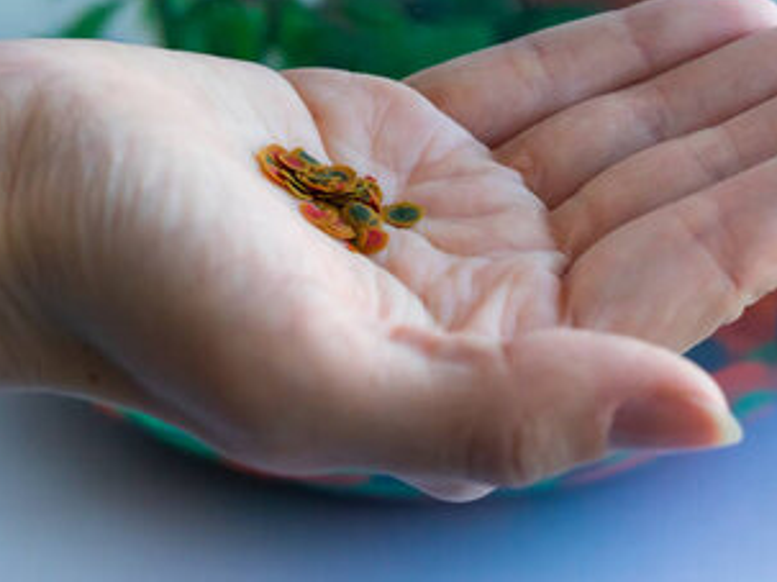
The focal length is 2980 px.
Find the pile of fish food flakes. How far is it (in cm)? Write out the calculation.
Location: (337, 198)
Edges: (257, 152), (406, 226)
Apparent span = sqrt((406 - 257)^2 + (226 - 152)^2) = 166 px
True span: about 2.2 cm
Distance = focal length * true span / apparent span = 2980 * 2.2 / 166 = 39.5 cm
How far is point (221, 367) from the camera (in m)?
0.36
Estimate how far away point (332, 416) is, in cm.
35.3
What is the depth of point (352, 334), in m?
0.35
